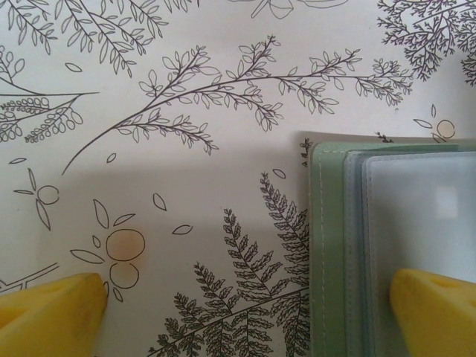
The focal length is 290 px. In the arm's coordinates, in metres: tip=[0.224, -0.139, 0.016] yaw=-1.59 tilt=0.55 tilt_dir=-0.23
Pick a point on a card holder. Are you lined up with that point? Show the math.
Card holder: at (327, 253)
Spot straight below the gripper: (243, 279)
Offset right in the image ≈ 0.028 m
Offset up in the image ≈ 0.010 m
Image right, in the arm's axes = (cos(yaw), sin(yaw)) = (cos(-1.59), sin(-1.59)) = (-0.019, -1.000)
Image up, in the arm's axes = (-sin(yaw), cos(yaw)) = (1.000, -0.019)
Move = offset right * image right + offset up * image up = 0.028 * (-0.019, -1.000) + 0.010 * (1.000, -0.019) = (0.009, -0.028) m
New position = tip + move = (0.224, -0.139) + (0.009, -0.028) = (0.233, -0.167) m
Distance to move = sqrt(0.009^2 + (-0.028)^2) = 0.029 m
Lined up (within 0.02 m)? 0.029 >= 0.02, so no
